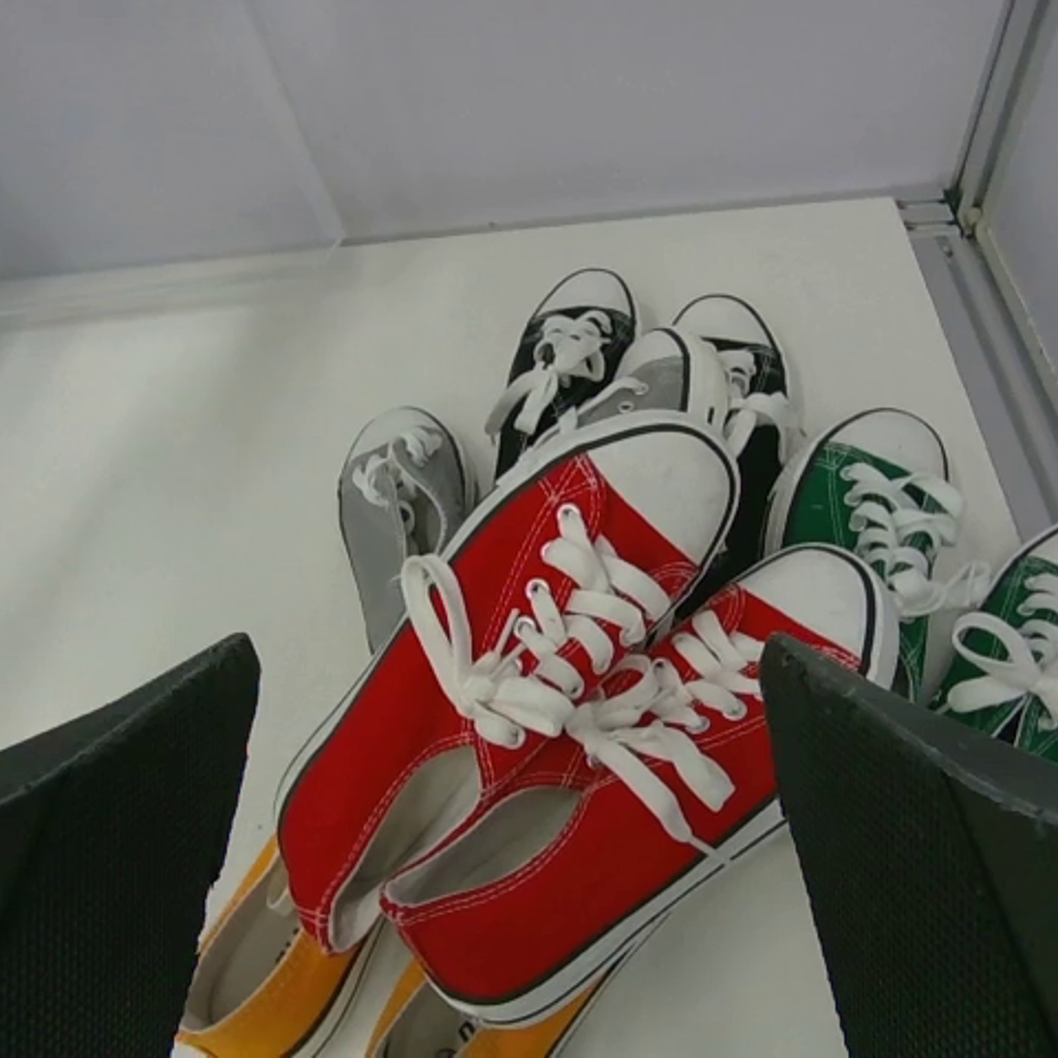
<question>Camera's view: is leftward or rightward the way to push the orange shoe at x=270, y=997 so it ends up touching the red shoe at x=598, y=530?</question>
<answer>Rightward</answer>
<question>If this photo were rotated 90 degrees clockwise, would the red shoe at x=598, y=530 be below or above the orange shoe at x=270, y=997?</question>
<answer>Below</answer>
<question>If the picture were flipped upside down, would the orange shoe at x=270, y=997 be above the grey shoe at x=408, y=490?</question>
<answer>Yes</answer>
